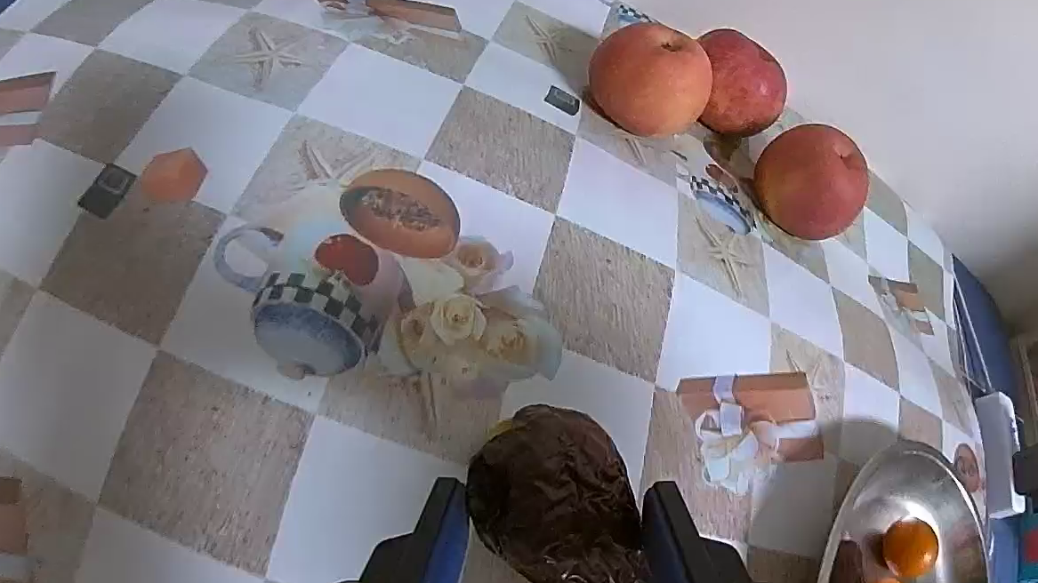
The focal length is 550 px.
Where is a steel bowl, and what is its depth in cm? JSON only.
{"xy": [907, 479], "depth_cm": 28.6}
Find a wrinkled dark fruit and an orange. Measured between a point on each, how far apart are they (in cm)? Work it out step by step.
Wrinkled dark fruit: pixel (551, 503), depth ≈ 10.6 cm
Orange: pixel (907, 547), depth ≈ 25.5 cm
Difference in the image plane ≈ 22.7 cm
Depth difference = 25.5 - 10.6 = 14.9 cm
Straight-line distance = √(difference in the image plane² + depth difference²) = √(22.7² + 14.9²) = 27.2 cm
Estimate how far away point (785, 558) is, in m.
0.244
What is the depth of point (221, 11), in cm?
21.8
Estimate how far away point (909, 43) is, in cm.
32.8
